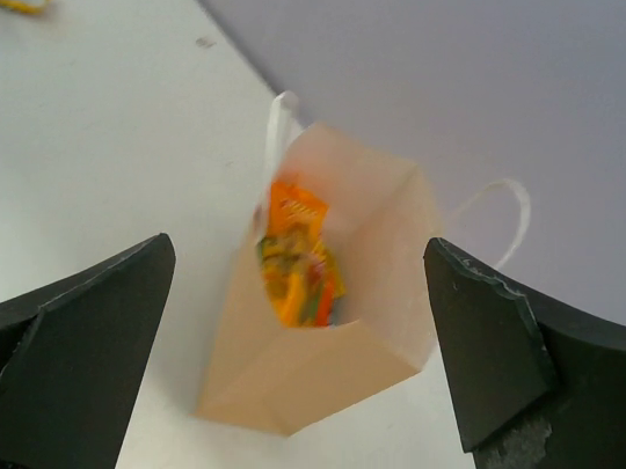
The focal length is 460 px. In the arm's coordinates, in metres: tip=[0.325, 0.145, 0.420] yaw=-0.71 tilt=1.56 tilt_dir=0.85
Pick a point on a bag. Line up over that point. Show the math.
Bag: at (277, 379)
Spot straight below the gripper: (137, 446)
Gap right in the picture: about 0.080 m
Gap up in the picture: about 0.030 m
Picture right, in the arm's axes = (cos(yaw), sin(yaw)) = (cos(-0.71), sin(-0.71)) = (0.758, -0.652)
Picture up, in the arm's axes = (-sin(yaw), cos(yaw)) = (0.652, 0.758)
Move = gap right * picture right + gap up * picture up = 0.080 * (0.758, -0.652) + 0.030 * (0.652, 0.758) = (0.080, -0.029) m
Target = tip + move = (0.325, 0.145) + (0.080, -0.029) = (0.405, 0.116) m
Length of the move = sqrt(0.080^2 + (-0.029)^2) = 0.085 m
Lined up before moving (within 0.02 m)? 0.085 >= 0.02, so no
